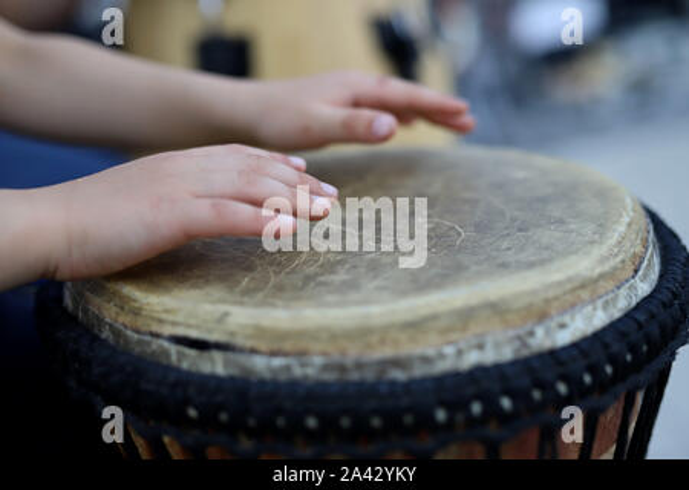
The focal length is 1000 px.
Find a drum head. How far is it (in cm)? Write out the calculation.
Location: (378, 308)
Edge pixels: (89, 326), (649, 235)
Apparent size = √((649 - 89)² + (326 - 235)²) = 567 px
True size ≈ 27.5 cm
Distance from the camera = focal length · true size / apparent size = 1000 · 27.5 / 567 = 48.5 cm
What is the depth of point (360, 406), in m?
0.446
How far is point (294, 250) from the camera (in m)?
0.521
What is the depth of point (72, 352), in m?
0.501
